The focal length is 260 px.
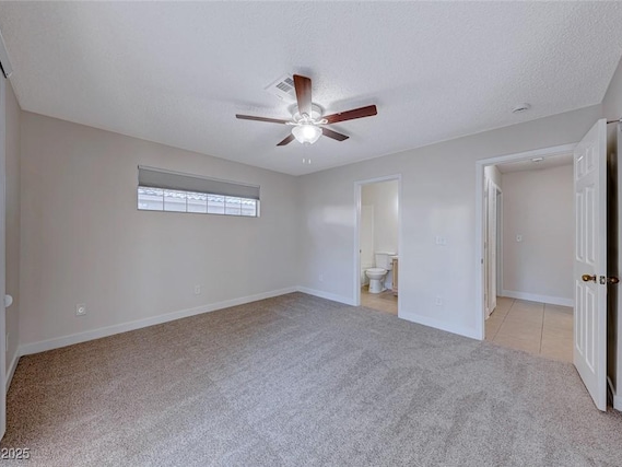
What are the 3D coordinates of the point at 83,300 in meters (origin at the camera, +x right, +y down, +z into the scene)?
(-2.56, 0.75, 2.99)

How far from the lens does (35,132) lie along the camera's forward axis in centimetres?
272

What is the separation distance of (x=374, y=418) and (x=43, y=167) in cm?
389

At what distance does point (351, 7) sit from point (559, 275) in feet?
17.6

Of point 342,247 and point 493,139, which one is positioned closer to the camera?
point 493,139

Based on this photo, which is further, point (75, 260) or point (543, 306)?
point (543, 306)

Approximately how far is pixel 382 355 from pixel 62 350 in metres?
3.31

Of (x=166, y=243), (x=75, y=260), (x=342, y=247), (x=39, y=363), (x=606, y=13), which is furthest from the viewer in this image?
(x=342, y=247)

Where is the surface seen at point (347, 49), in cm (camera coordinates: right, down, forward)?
(24, -119, 167)

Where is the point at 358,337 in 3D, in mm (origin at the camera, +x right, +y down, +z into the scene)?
(567, 1236, 3048)

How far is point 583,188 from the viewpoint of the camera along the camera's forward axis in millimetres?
2092

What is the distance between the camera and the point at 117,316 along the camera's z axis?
10.6ft

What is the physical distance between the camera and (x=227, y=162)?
14.0 feet

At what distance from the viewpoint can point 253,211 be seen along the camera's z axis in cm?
466

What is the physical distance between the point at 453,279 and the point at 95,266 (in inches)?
170

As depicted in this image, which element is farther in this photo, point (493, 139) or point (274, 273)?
point (274, 273)

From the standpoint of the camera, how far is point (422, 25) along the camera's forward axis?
57.4 inches

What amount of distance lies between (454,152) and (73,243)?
4.60m

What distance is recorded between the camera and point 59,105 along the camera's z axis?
2.54 metres

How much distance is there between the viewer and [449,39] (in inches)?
61.3

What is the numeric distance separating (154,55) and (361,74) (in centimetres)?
144

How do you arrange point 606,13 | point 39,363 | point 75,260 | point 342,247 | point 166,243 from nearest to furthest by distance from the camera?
point 606,13, point 39,363, point 75,260, point 166,243, point 342,247

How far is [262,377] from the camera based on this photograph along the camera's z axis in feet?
7.35
